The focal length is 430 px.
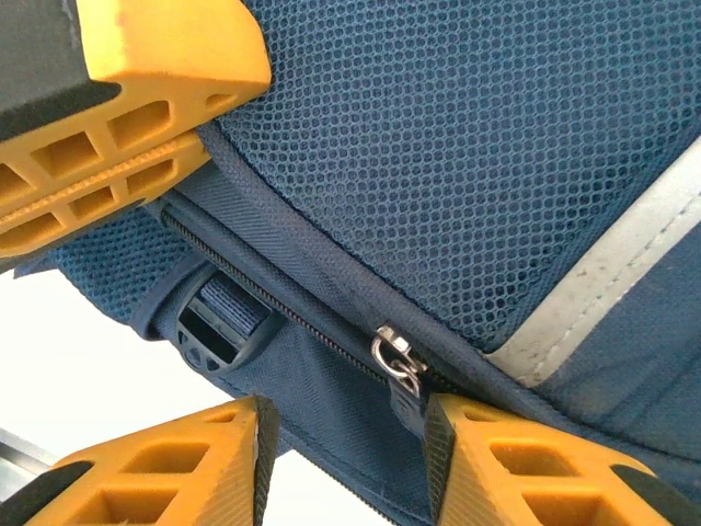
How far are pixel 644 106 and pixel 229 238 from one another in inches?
3.36

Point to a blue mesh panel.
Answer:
[460, 143]

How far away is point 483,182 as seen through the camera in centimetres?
7.9

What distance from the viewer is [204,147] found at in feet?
0.285

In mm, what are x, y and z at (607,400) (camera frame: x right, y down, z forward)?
(48, 26, 78)

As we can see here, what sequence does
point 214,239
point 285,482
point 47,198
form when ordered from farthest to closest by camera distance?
point 285,482
point 214,239
point 47,198

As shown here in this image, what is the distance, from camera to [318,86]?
85 mm

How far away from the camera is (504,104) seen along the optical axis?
0.260ft

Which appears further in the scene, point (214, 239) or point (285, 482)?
point (285, 482)

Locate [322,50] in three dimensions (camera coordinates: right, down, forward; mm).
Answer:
(-5, -41, 85)

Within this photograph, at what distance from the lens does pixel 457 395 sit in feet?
0.289

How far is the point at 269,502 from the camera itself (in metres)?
0.191

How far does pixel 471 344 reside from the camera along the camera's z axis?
0.263 ft

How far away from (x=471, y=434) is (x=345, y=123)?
0.061 meters

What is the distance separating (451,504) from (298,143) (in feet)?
0.239

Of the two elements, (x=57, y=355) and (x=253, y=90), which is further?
(x=57, y=355)

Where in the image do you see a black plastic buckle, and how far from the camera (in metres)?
(214, 323), 0.111 metres

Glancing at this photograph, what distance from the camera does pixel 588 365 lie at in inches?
3.04

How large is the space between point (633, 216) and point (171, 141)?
0.270 ft
